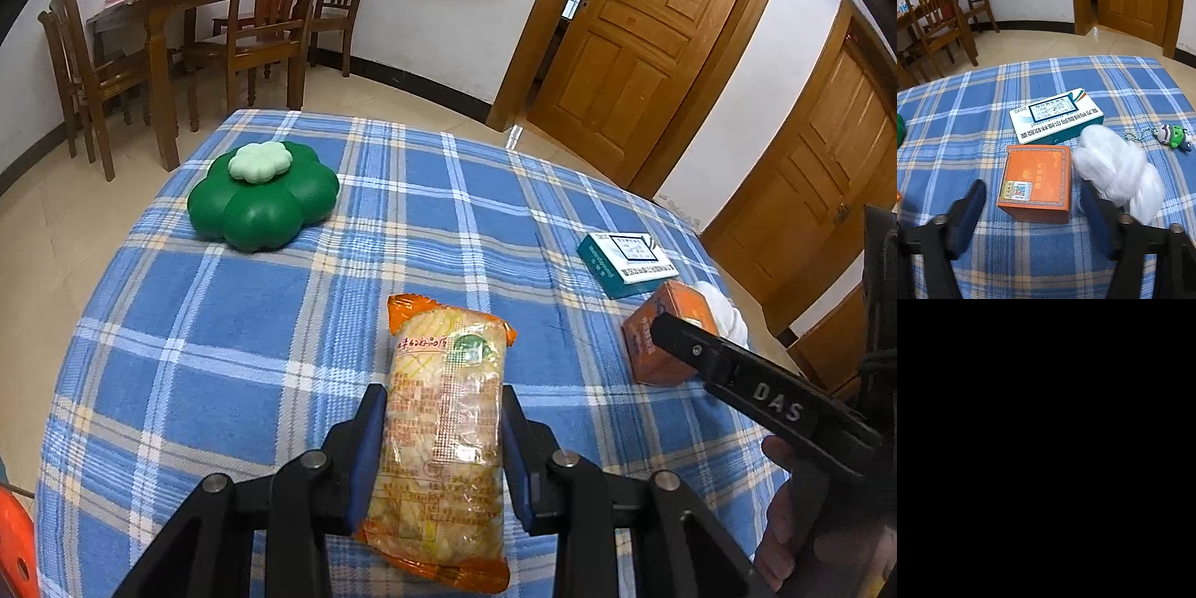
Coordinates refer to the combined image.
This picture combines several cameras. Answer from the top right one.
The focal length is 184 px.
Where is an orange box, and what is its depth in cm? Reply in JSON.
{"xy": [1036, 184], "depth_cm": 10.7}
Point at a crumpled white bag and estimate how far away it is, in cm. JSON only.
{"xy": [1116, 167], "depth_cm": 11.3}
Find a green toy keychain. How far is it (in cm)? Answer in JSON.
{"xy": [1172, 137], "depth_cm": 14.7}
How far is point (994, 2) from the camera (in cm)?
169.9
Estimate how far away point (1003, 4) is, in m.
1.673
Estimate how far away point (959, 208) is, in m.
0.083
